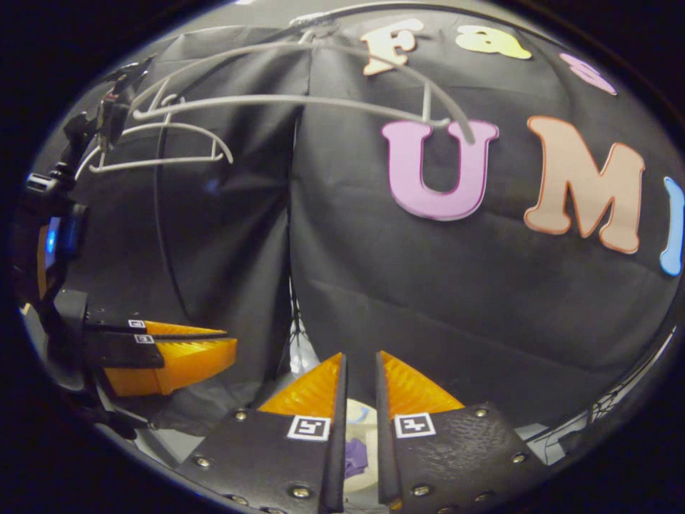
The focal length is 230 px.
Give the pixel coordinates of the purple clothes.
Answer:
(354, 454)

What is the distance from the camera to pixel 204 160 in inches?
17.22

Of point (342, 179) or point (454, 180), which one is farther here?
point (342, 179)

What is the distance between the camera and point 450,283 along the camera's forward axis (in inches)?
17.33

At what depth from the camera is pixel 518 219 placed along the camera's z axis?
33.2 centimetres

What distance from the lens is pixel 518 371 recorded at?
350 millimetres

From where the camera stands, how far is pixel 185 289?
46.3cm

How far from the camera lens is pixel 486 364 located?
1.305ft

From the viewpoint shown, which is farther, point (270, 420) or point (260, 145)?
point (260, 145)

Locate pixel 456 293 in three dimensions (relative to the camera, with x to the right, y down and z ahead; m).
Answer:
(0.241, 0.088, 0.434)

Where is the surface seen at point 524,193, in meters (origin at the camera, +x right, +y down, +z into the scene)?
(0.334, -0.139, 0.310)

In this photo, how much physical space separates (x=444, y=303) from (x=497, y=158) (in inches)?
14.31

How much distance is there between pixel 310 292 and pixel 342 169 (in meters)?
0.398

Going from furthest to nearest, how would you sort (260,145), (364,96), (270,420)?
(260,145), (364,96), (270,420)

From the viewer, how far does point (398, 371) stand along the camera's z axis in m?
0.109

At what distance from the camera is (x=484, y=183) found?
14.27 inches

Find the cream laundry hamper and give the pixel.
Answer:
(360,413)

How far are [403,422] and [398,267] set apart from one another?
1.507 feet

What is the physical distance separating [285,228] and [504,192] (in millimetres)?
577
